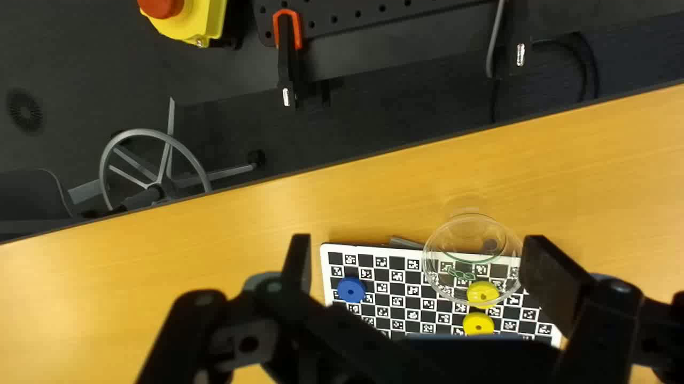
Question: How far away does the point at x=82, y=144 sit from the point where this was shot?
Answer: ~1956 mm.

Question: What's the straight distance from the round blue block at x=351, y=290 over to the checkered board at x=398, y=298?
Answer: ~62 mm.

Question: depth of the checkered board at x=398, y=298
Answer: ~514 mm.

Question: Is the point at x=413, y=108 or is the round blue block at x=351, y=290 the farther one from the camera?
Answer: The point at x=413, y=108.

